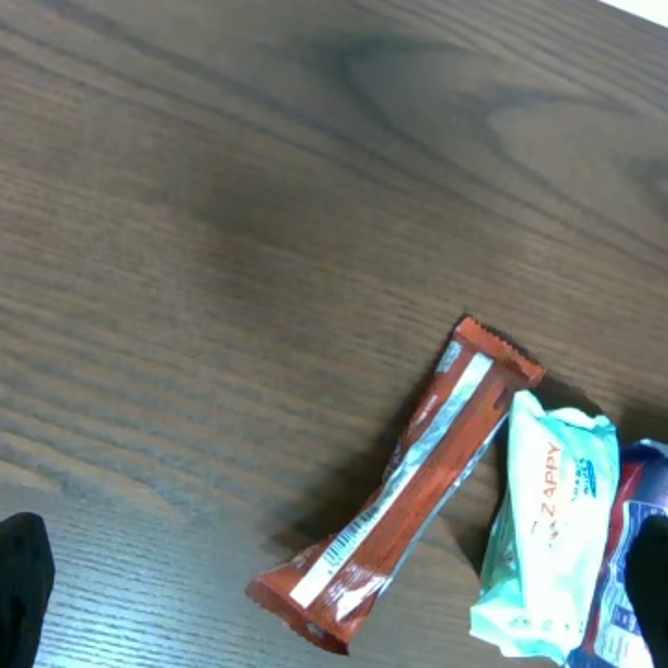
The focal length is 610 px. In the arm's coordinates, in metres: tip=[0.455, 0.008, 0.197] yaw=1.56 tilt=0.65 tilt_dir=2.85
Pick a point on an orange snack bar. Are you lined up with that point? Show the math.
Orange snack bar: at (320, 590)
Where the gripper would land, going straight down: (246, 473)
Gap right in the picture ≈ 0.030 m
Gap up in the picture ≈ -0.047 m
Picture right, in the arm's axes = (cos(yaw), sin(yaw)) = (cos(1.56), sin(1.56)) = (0.011, 1.000)
Picture up, in the arm's axes = (-sin(yaw), cos(yaw)) = (-1.000, 0.011)
Move = gap right × picture right + gap up × picture up = 0.030 × (0.011, 1.000) + (-0.047) × (-1.000, 0.011) = (0.047, 0.029) m
Goal = tip + move = (0.455, 0.008) + (0.047, 0.029) = (0.502, 0.037) m
Length of the move = √(0.047² + 0.029²) = 0.055 m
Lined up (within 0.02 m)? 0.055 ≥ 0.02, so no
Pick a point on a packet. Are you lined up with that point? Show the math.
Packet: at (542, 563)
Where the gripper would land, going straight down: (246, 473)
Gap right in the picture ≈ 0.126 m
Gap up in the picture ≈ -0.036 m
Picture right, in the arm's axes = (cos(yaw), sin(yaw)) = (cos(1.56), sin(1.56)) = (0.011, 1.000)
Picture up, in the arm's axes = (-sin(yaw), cos(yaw)) = (-1.000, 0.011)
Move = gap right × picture right + gap up × picture up = 0.126 × (0.011, 1.000) + (-0.036) × (-1.000, 0.011) = (0.037, 0.126) m
Goal = tip + move = (0.455, 0.008) + (0.037, 0.126) = (0.492, 0.134) m
Length of the move = √(0.037² + 0.126²) = 0.131 m
Lined up (within 0.02 m)? 0.131 ≥ 0.02, so no
